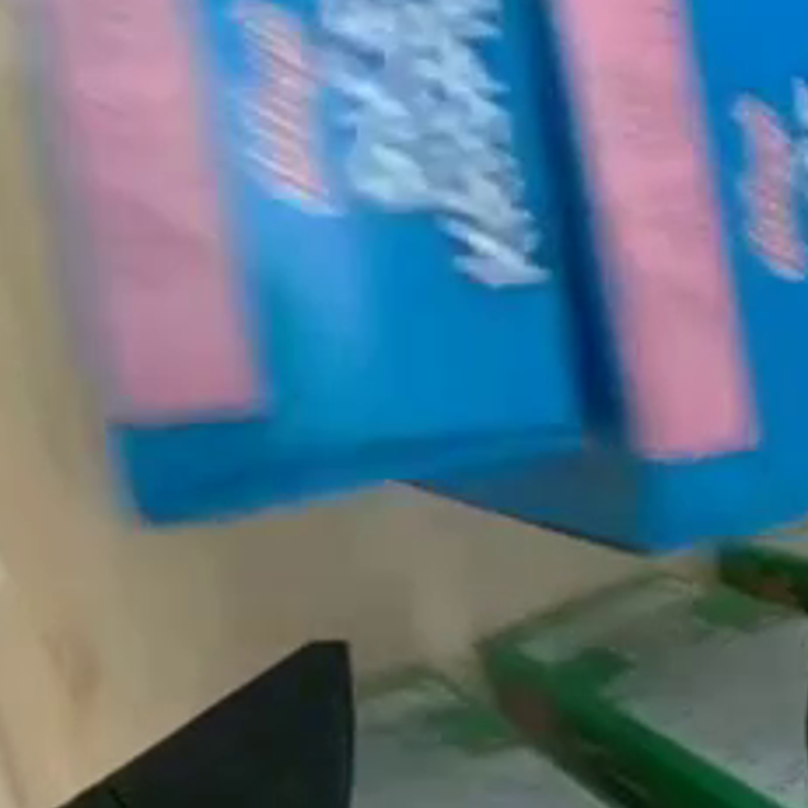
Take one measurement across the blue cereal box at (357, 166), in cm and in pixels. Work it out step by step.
Actual size ≈ 4.3 cm
Edge pixels: (57, 197), (547, 148)
Size in pixels = √((547 - 57)² + (197 - 148)²) = 492 px
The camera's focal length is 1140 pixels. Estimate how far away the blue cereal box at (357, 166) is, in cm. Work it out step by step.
Distance = focal length × actual size / size in pixels = 1140 × 4.3 / 492 = 10.0 cm
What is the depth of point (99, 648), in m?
0.35
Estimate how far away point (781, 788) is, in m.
0.14
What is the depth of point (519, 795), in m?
0.16
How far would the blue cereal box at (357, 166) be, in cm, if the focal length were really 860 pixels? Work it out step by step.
Distance = focal length × actual size / size in pixels = 860 × 4.3 / 492 = 7.5 cm
